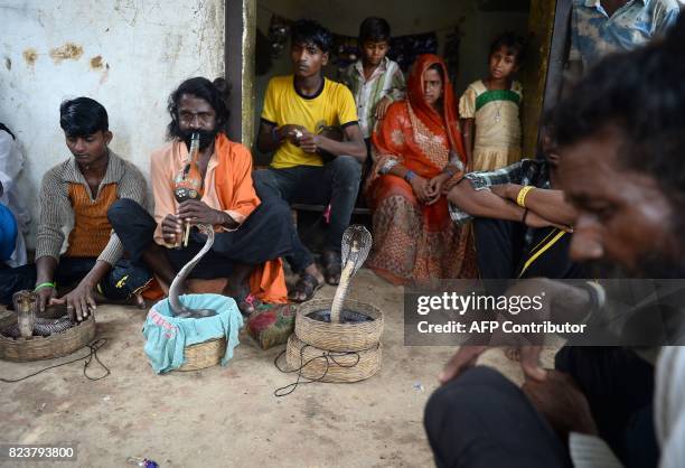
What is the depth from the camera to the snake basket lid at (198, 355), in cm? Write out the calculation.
Edge pixels: (176, 369), (222, 357)
True span across the line of sight ≈ 22.1 cm
Span in pixels = √((222 − 176)² + (369 − 357)²) = 48 px
Focal length ≈ 560 px
Depth = focal length × true span / span in pixels = 560 × 22.1 / 48 = 257.8 cm
